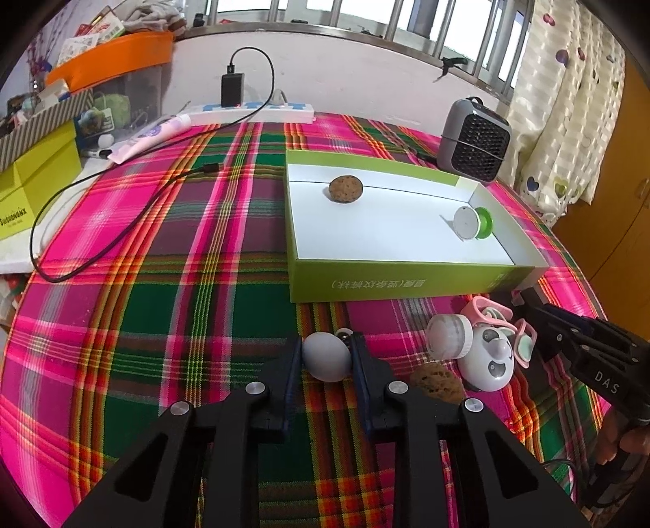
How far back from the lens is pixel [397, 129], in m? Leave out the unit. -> 0.483
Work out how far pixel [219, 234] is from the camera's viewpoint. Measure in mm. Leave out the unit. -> 173
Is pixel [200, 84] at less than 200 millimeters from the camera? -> no
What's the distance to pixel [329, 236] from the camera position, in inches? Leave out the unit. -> 7.3
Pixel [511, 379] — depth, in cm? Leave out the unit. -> 12.8
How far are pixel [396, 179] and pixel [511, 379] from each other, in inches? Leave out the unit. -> 8.5
